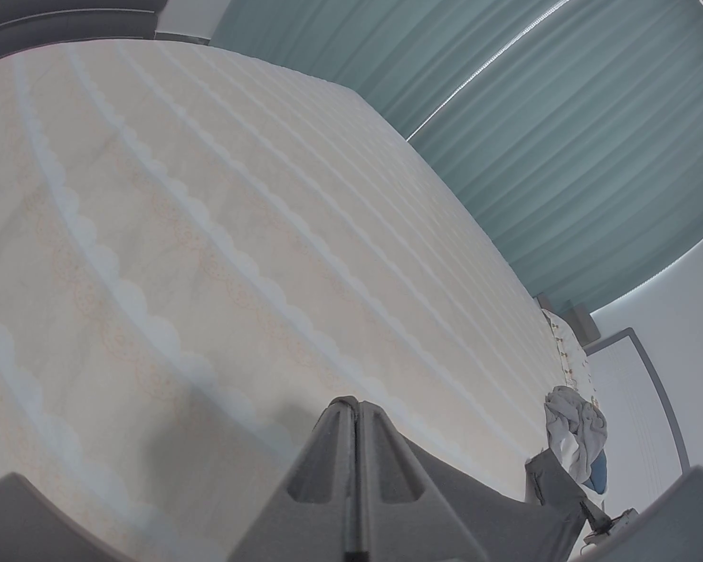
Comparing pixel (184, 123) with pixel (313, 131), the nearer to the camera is pixel (184, 123).
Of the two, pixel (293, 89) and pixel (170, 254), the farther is pixel (293, 89).
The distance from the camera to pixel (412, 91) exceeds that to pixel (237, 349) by 95.1 cm.
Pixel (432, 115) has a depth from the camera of 112.7 cm.
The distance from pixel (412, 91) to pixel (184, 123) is 132.4 cm.
